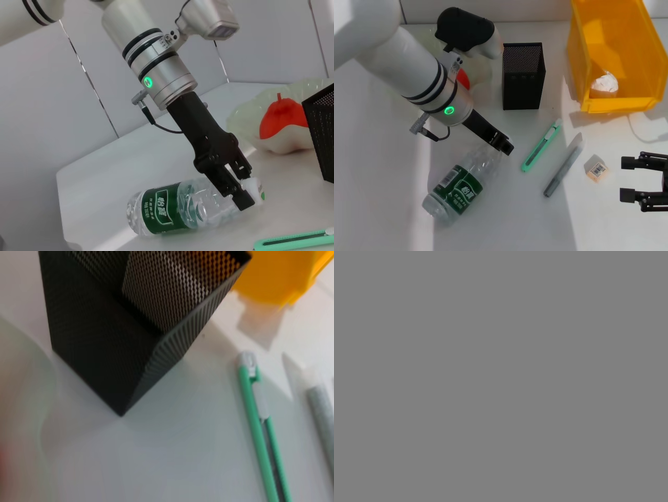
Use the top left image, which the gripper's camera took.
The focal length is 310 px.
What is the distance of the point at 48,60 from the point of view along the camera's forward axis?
85.3 centimetres

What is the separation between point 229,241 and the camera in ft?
1.22

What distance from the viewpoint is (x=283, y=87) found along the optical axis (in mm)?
611

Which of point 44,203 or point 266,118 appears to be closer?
point 266,118

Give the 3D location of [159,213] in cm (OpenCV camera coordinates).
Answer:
(-1.4, 11.0, 39.6)

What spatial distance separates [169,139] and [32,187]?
43.5 cm

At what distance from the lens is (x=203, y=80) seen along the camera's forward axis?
1.02m

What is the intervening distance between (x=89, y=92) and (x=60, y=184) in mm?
277

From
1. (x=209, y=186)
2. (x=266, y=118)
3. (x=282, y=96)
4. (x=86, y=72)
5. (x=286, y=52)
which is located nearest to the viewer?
(x=209, y=186)

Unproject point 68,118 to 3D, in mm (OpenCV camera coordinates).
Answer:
(-290, -22, 900)

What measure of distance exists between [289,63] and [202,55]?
0.31 m

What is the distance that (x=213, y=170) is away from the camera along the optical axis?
340mm

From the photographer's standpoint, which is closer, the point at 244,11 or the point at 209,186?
the point at 209,186

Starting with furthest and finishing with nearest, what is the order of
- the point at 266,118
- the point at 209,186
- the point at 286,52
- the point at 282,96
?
the point at 286,52
the point at 282,96
the point at 266,118
the point at 209,186

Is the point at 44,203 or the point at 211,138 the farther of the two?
the point at 44,203

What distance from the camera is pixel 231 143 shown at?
0.35 m

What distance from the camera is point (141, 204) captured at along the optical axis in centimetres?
41.5

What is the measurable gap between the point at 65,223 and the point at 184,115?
35.7cm

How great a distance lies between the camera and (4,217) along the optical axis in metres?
0.89

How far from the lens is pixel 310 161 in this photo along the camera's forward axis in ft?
1.49

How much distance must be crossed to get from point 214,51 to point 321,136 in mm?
695

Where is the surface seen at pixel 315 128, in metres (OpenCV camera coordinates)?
(0.169, 0.003, 0.372)

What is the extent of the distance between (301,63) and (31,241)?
2.884 ft
